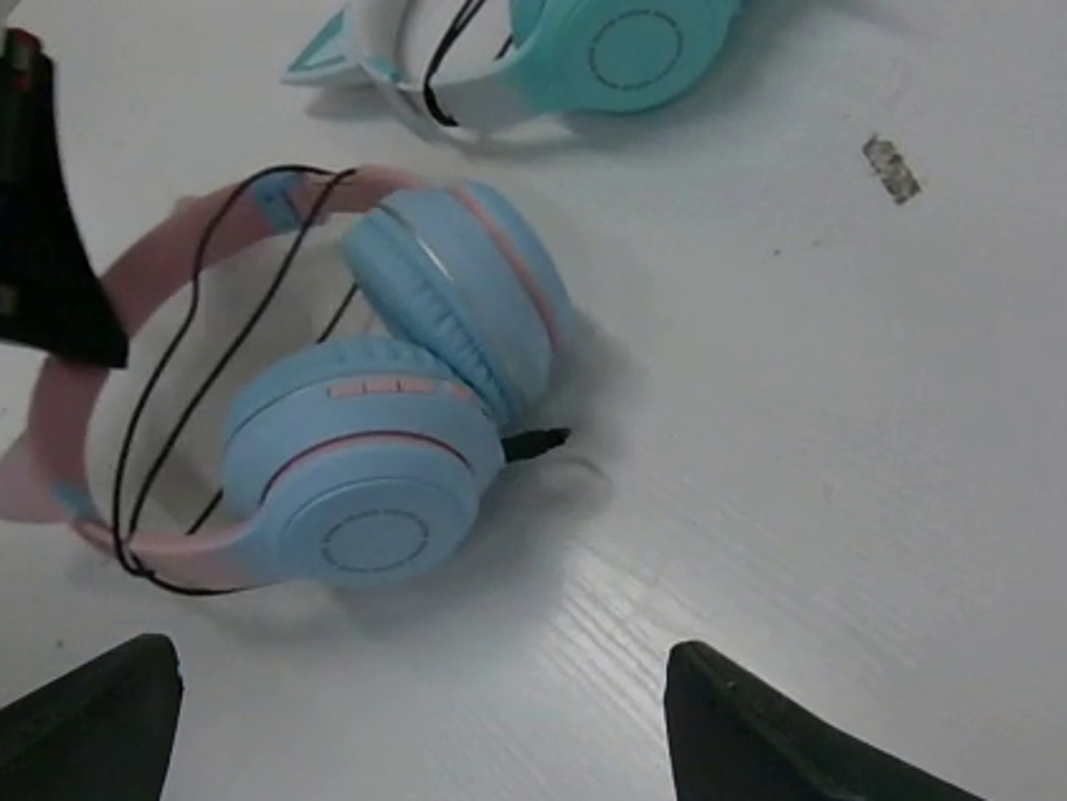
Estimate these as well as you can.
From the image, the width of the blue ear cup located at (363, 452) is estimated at 3.4 inches.
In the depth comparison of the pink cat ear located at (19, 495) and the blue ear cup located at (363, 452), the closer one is the blue ear cup.
